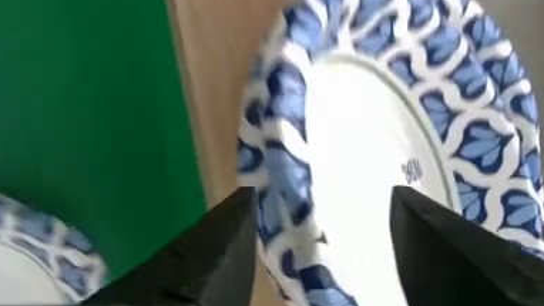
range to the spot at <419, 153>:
27.2 cm
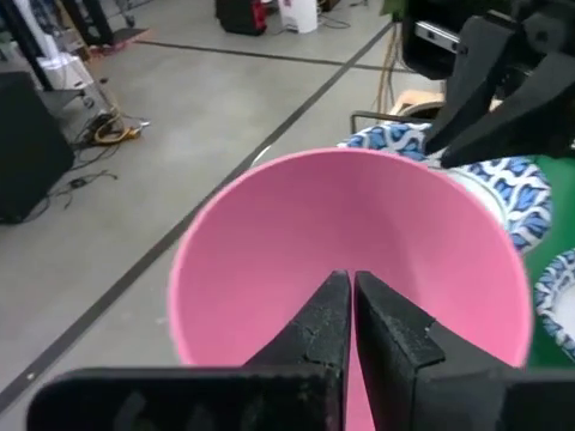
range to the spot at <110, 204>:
201.5 cm
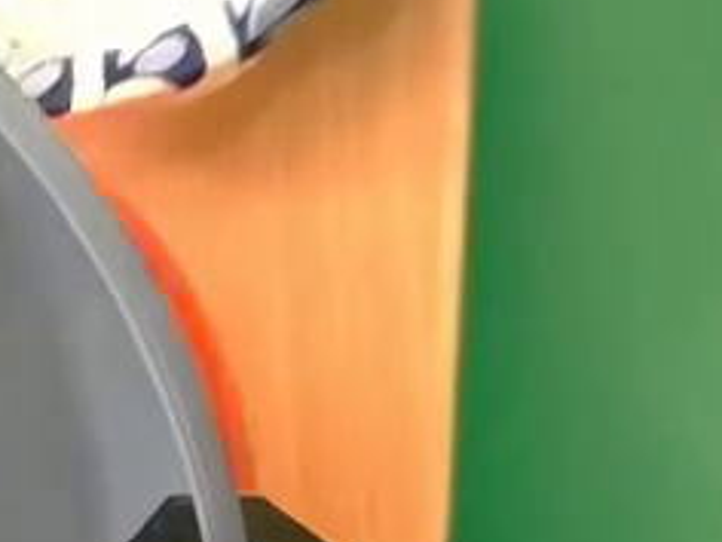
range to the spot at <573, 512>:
34.7 cm
